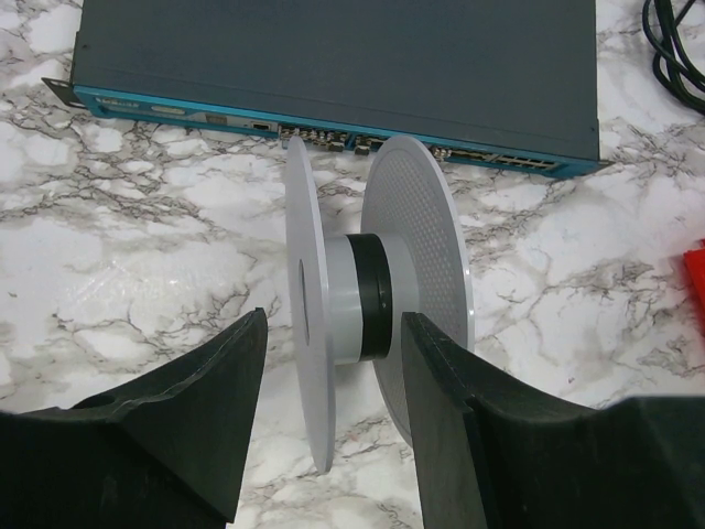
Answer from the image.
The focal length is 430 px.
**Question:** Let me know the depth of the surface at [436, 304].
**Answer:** approximately 0.218 meters

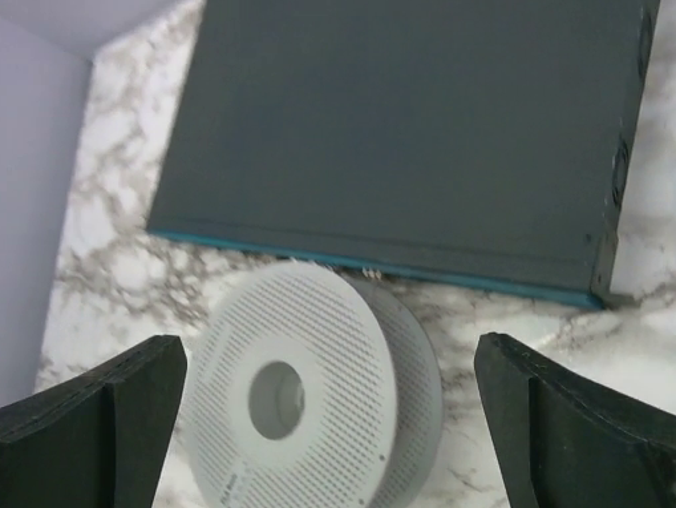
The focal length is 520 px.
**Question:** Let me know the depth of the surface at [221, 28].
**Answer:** approximately 0.549 meters

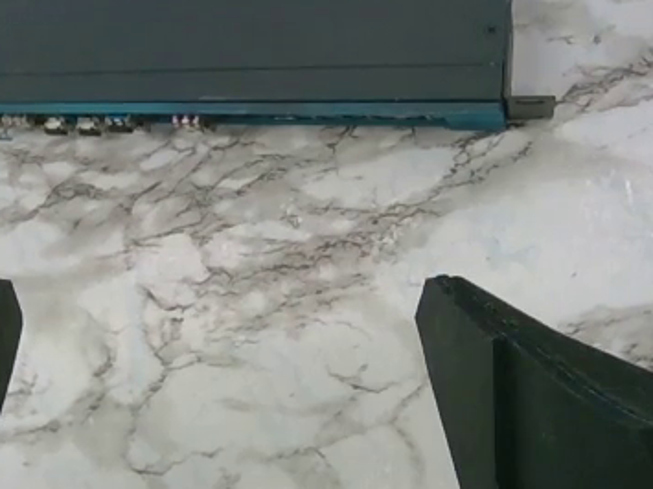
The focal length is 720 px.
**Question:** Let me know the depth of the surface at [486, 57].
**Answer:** approximately 0.306 meters

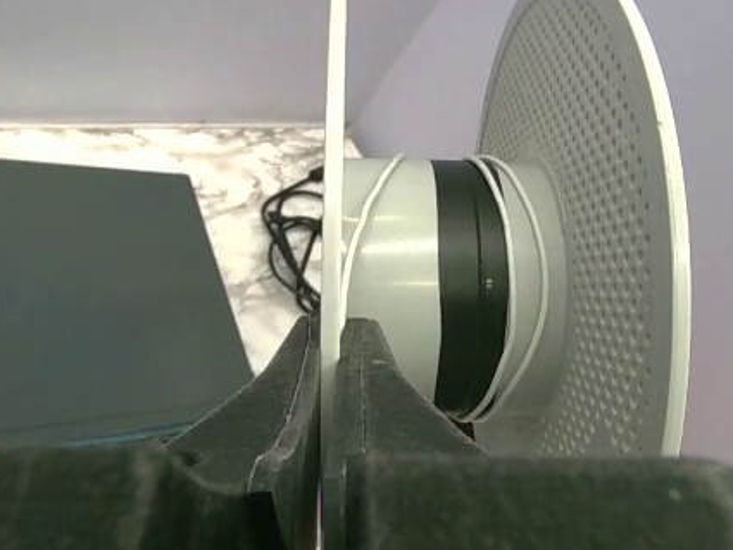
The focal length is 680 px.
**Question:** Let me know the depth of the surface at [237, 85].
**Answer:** approximately 0.857 meters

